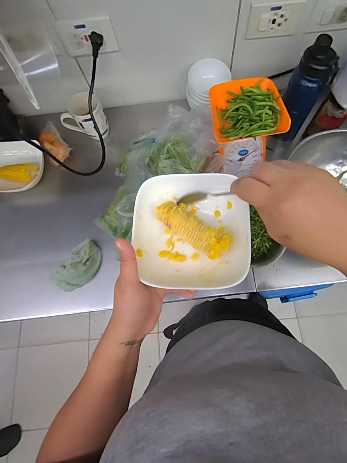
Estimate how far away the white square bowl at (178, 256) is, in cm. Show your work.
Edges: (131, 231), (250, 231)
Real span ≈ 16.0 cm
Apparent span = 250 - 131 = 119 px
Focal length ≈ 230 px
Distance = focal length · real span / apparent span = 230 · 16.0 / 119 = 30.9 cm
